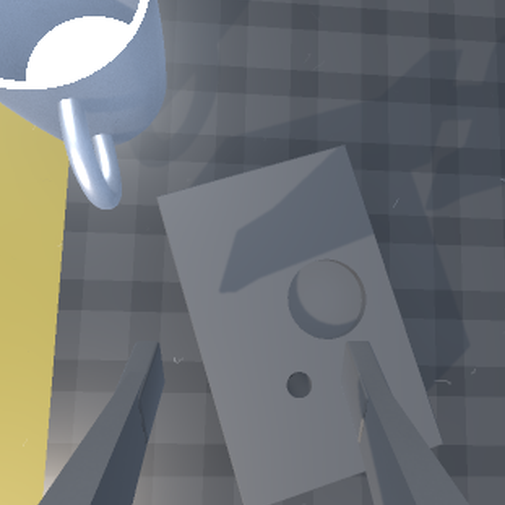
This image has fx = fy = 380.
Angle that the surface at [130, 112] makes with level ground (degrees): 85
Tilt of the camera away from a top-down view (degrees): 7
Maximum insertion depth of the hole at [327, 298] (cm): 0.6
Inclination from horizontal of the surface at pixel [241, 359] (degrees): 0
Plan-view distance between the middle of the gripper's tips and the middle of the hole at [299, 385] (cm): 2.7
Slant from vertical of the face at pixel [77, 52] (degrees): 90
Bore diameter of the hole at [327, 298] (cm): 3.5
